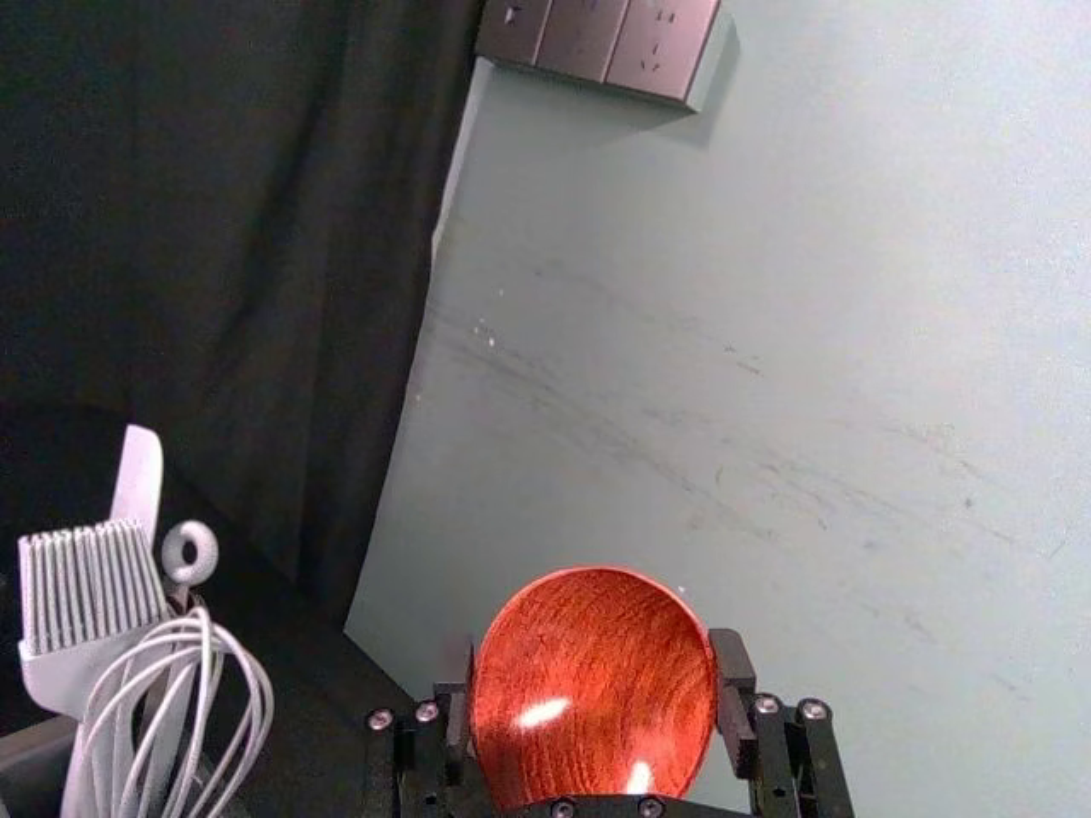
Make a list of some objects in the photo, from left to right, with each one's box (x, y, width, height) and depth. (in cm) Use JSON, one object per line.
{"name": "black curtain", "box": [0, 0, 481, 624], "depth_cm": 70.4}
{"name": "white basting brush", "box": [19, 520, 153, 199], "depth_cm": 18.3}
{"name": "white whisk", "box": [72, 607, 201, 211], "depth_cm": 17.6}

